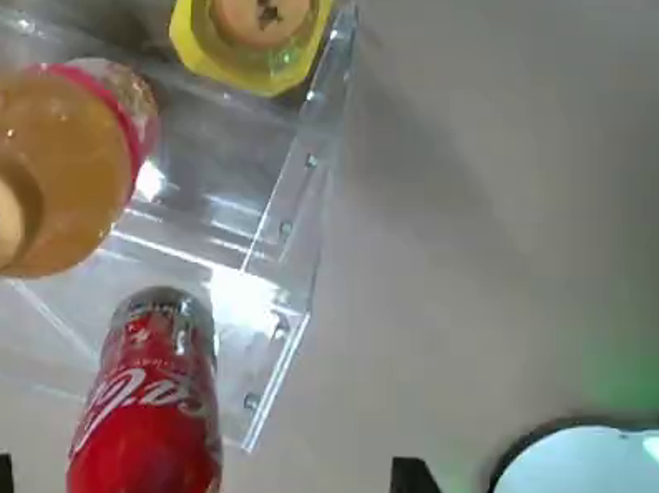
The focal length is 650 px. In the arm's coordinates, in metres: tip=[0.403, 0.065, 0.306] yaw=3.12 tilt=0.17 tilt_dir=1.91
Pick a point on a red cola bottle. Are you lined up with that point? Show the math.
Red cola bottle: at (143, 465)
Where the gripper would land: (208, 205)
Error right in the picture ≈ -0.020 m
Error up in the picture ≈ -0.020 m
Picture right, in the arm's axes = (cos(yaw), sin(yaw)) = (cos(3.12), sin(3.12)) = (-1.000, 0.022)
Picture up, in the arm's axes = (-sin(yaw), cos(yaw)) = (-0.022, -1.000)
Move = error right · picture right + error up · picture up = -0.020 · (-1.000, 0.022) + (-0.020) · (-0.022, -1.000) = (0.020, 0.020) m
Target = tip + move = (0.403, 0.065) + (0.020, 0.020) = (0.423, 0.085) m
Length of the move = √(0.020² + 0.020²) = 0.028 m
Lined up (within 0.02 m)? 0.028 ≥ 0.02, so no
